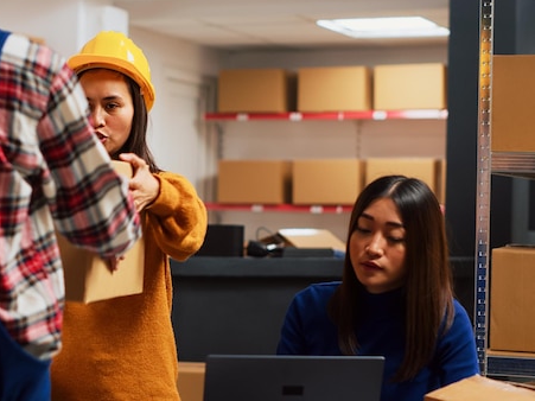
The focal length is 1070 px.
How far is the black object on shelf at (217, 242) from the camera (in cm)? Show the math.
Opposite edges: (195, 254), (243, 254)
Physical size ~ 21.2 cm
Size in the image = 243 - 195 = 48 px
Distance from the camera = focal length * physical size / size in the image = 1070 * 21.2 / 48 = 472.6 cm
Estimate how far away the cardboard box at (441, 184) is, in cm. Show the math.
Opposite edges: (441, 158), (440, 203)
Physical size ~ 32.7 cm
Size in the image = sqrt((441 - 440)**2 + (203 - 158)**2) = 45 px
Distance from the camera = focal length * physical size / size in the image = 1070 * 32.7 / 45 = 777.5 cm
